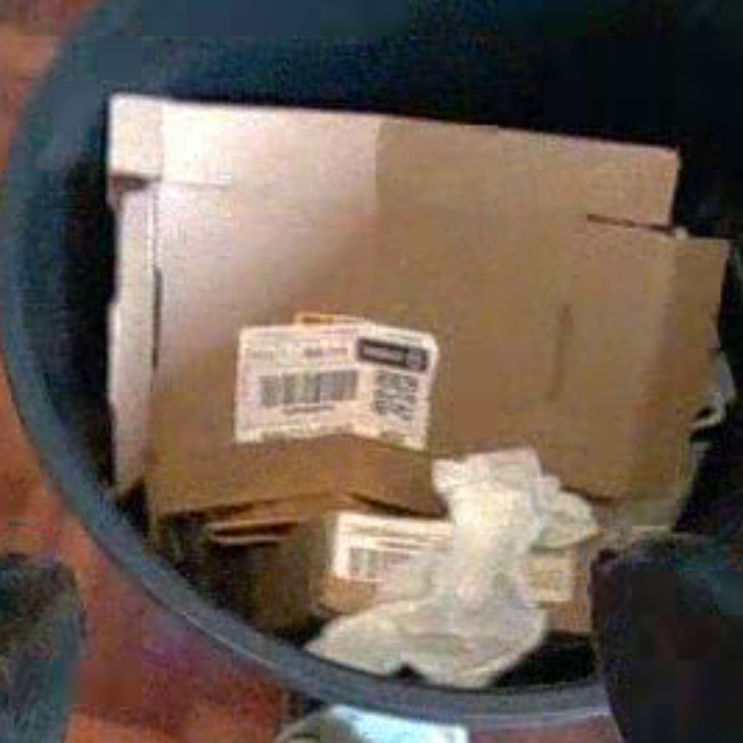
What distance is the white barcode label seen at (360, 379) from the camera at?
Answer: 43.1 cm
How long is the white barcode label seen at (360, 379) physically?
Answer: 7.4 cm
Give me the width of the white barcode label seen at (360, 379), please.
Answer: 4.2 cm
